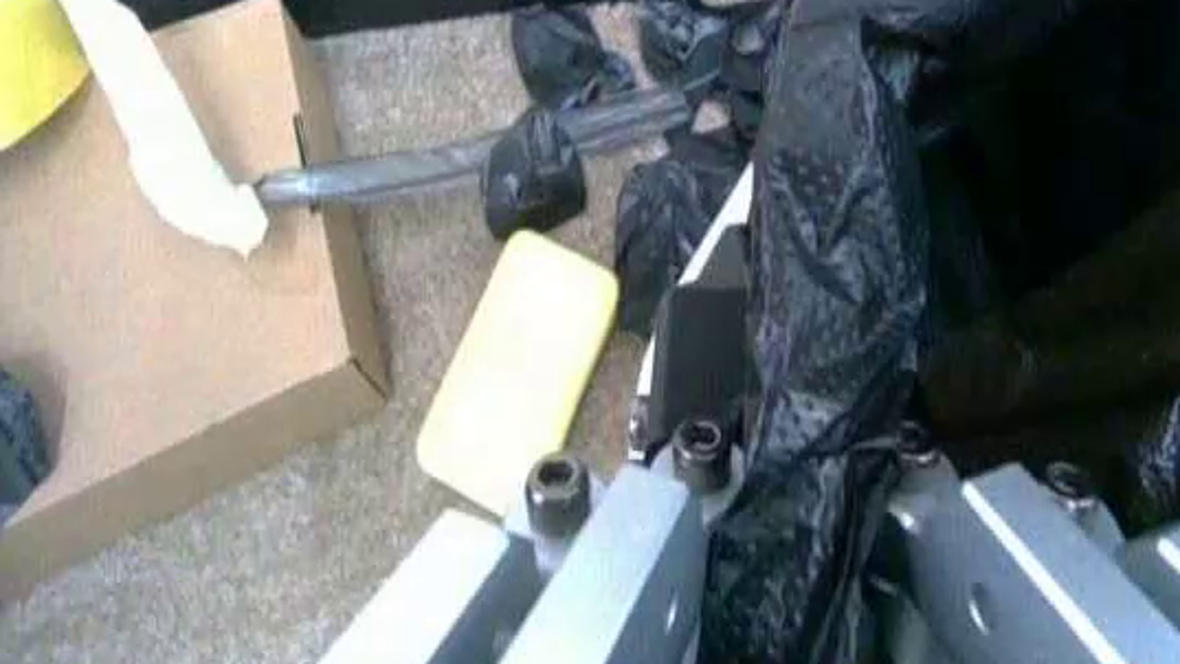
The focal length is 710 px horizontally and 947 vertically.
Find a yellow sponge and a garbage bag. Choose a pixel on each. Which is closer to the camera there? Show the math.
Yellow sponge: at (506, 403), depth: about 37.2 cm
Garbage bag: at (568, 69), depth: about 47.1 cm
Depths: 37.2 < 47.1
Answer: yellow sponge
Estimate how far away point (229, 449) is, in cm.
35.3
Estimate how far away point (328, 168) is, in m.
0.375
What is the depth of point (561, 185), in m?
0.421
